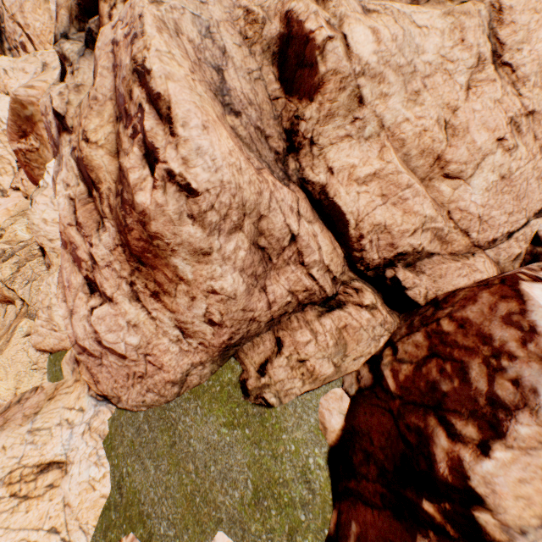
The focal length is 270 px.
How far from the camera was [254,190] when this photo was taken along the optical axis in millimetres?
4125

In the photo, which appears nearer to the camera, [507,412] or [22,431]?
[507,412]

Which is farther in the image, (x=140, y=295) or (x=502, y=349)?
(x=140, y=295)

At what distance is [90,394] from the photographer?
6.73 metres

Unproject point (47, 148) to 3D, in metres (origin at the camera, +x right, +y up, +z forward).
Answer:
(-7.41, 4.06, 9.00)

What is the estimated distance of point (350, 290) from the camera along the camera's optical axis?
5.29 m

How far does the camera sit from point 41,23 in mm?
66688

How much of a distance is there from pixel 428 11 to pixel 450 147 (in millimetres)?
2136

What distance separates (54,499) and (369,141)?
9.80m

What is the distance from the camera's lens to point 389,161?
457 cm

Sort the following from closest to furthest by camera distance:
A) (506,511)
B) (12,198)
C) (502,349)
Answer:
(506,511), (502,349), (12,198)

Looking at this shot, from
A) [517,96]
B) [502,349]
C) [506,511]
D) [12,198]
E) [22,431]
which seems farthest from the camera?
[12,198]

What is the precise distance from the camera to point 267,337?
5.29 m

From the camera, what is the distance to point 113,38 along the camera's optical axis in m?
4.75

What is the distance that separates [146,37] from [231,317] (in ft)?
13.8

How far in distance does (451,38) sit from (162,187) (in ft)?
16.7

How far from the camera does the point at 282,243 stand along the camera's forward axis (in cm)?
467

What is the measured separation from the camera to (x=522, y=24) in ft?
13.9

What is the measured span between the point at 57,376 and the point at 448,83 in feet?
37.4

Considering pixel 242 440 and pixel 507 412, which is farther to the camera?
pixel 242 440

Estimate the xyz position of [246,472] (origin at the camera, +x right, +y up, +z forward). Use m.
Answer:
(-0.45, -3.65, 4.91)

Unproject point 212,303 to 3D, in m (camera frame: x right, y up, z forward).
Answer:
(-0.98, -0.55, 4.59)

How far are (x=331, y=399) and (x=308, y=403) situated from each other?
17.4 inches
